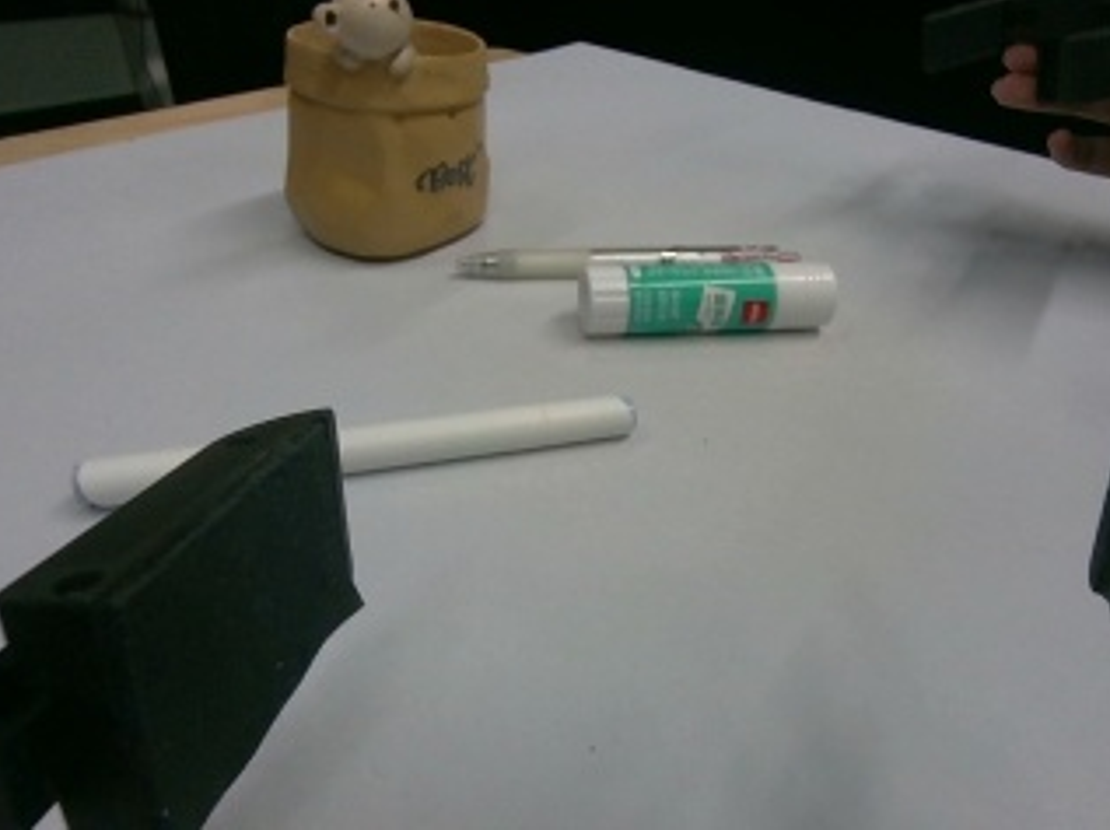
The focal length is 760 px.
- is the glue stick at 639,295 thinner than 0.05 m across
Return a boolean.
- true
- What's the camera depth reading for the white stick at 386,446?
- 0.209 m
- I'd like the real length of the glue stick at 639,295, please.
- 0.098 m
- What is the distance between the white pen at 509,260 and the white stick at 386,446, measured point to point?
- 0.124 m
